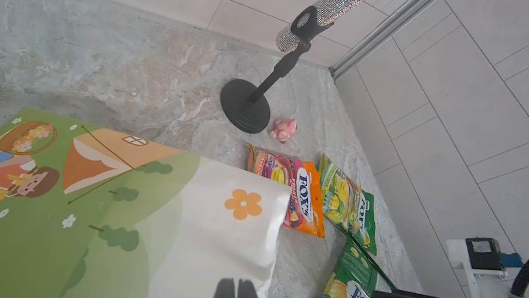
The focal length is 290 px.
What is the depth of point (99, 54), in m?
0.467
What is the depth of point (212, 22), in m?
0.660
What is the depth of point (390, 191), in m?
0.768
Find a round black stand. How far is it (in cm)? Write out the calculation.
Location: (249, 114)
Edges: (225, 84), (264, 128)
Span in the image = √((264 - 225)² + (128 - 84)²) = 59 px
Real span ≈ 11.3 cm
Distance = focal length × real span / span in the image = 290 × 11.3 / 59 = 55.5 cm
